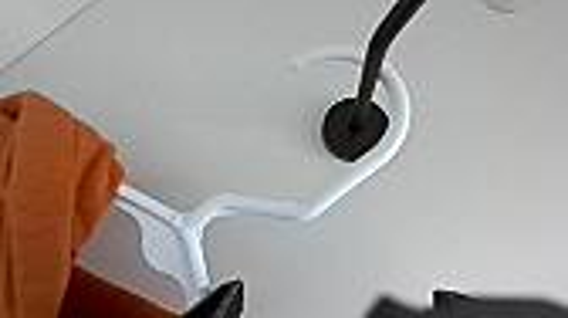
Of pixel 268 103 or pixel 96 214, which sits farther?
pixel 268 103

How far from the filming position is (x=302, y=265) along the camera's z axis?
21.4 centimetres

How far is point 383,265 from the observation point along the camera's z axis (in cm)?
20.9

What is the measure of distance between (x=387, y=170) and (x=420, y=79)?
3.21 inches

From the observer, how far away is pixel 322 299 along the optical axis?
20.7 cm

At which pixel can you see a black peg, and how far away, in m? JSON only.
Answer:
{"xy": [363, 103], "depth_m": 0.186}

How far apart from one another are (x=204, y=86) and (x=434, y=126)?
188 millimetres

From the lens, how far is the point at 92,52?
0.28 meters

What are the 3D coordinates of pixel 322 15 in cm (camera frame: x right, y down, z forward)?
(3.8, -13.4, 26.6)

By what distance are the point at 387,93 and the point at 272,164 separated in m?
0.11

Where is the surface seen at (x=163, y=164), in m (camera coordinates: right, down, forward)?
(-0.093, -0.003, 0.244)

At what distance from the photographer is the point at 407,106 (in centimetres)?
23.3

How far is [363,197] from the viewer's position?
0.22 meters

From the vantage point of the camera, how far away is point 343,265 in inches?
8.32

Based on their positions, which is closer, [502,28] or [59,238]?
[59,238]

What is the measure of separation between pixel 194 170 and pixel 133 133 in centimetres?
6.5

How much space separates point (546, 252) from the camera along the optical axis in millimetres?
201
